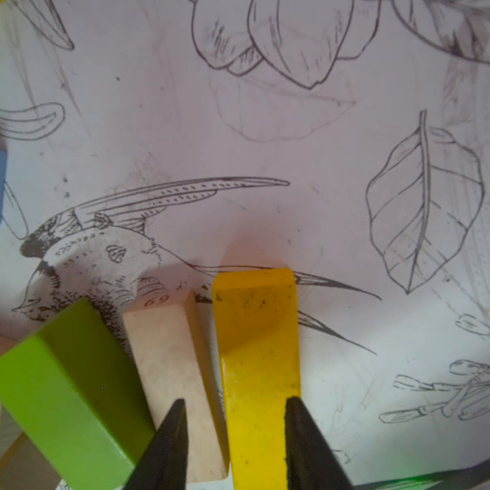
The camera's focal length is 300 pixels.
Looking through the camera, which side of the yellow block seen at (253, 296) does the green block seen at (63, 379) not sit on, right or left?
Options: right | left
right
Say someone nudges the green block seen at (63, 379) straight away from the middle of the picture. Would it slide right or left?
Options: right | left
left
